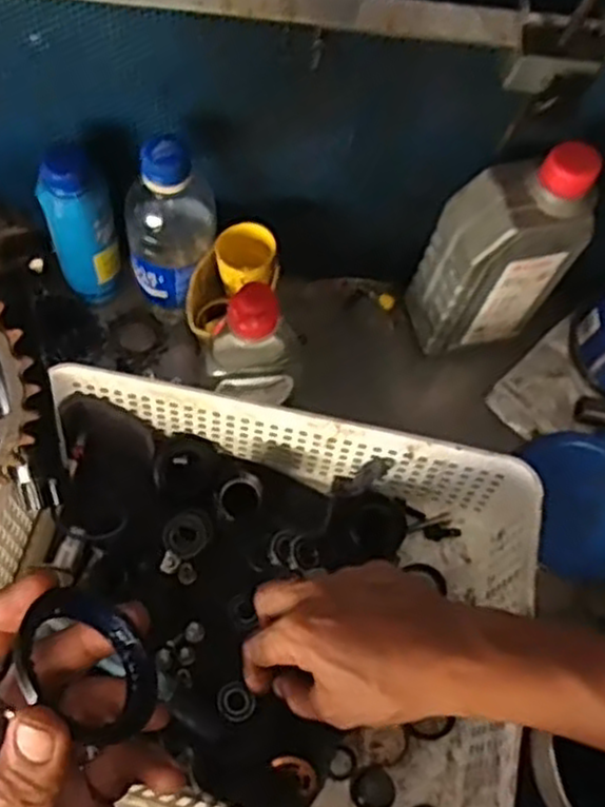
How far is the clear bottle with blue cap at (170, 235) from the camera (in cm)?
56.3
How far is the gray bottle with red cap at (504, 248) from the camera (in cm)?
54.9
